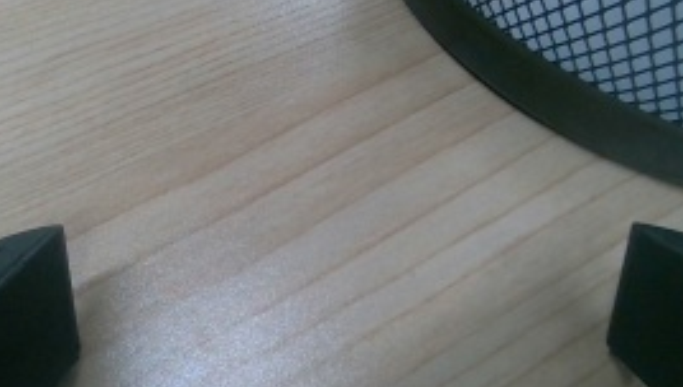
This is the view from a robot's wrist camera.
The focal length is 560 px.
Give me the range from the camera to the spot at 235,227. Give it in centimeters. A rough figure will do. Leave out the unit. 11
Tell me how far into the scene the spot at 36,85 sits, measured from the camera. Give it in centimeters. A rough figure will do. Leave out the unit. 13
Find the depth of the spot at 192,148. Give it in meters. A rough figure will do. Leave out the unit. 0.12
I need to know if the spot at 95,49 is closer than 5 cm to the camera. no
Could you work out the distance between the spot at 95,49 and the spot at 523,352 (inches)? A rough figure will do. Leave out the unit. 5
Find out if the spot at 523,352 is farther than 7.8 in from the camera no
